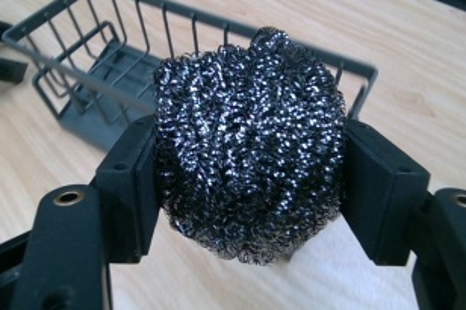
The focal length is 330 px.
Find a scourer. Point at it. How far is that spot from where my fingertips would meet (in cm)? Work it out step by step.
Where the fingertips would meet: pixel (246, 147), depth ≈ 11.2 cm
Scourer: pixel (250, 109), depth ≈ 8.2 cm
Ahead = object depth − fingertip depth = 8.2 − 11.2 = -3.0 cm
Right of the fingertips ≈ -0.1 cm
Down from the fingertips ≈ -1.1 cm
Distance = √(ahead² + right² + down²) = √((-3.0)² + (-0.1)² + (-1.1)²) = 3.2 cm
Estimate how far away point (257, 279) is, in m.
0.217
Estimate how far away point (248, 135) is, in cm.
8.0
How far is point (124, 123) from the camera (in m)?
0.274
